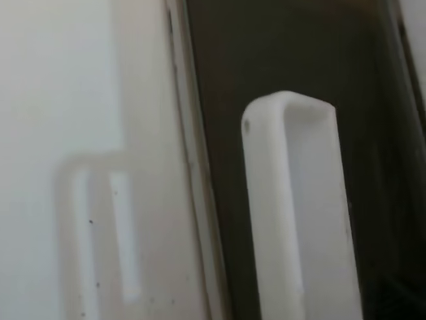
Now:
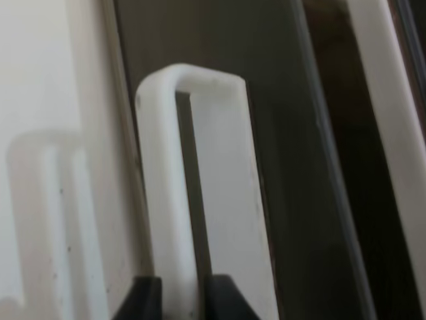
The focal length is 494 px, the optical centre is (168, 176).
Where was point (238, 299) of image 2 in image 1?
on the gripper
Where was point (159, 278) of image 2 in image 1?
on the gripper
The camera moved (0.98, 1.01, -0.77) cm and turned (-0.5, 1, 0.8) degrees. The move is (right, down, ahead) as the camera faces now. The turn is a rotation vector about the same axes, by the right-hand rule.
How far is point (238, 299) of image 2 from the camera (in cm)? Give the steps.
Match in image 1: it moves with the camera, so can't triangulate
Estimated depth: about 10.2 cm
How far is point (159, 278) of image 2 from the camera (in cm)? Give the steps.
Match in image 1: it moves with the camera, so can't triangulate
Estimated depth: about 11.2 cm
